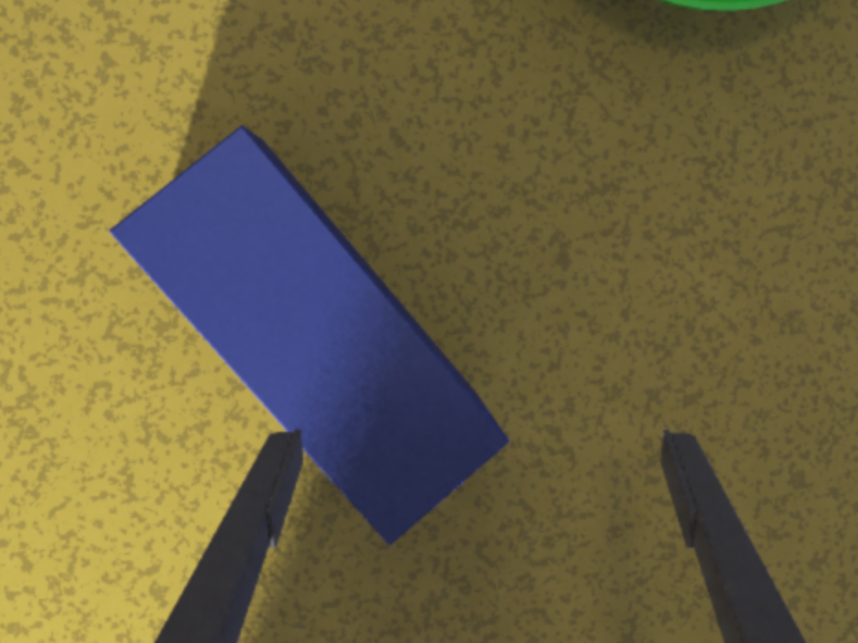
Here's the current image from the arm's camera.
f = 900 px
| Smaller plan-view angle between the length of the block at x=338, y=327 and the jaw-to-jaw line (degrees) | 50 degrees |
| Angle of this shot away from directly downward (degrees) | 10 degrees |
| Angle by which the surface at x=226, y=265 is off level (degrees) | 0 degrees |
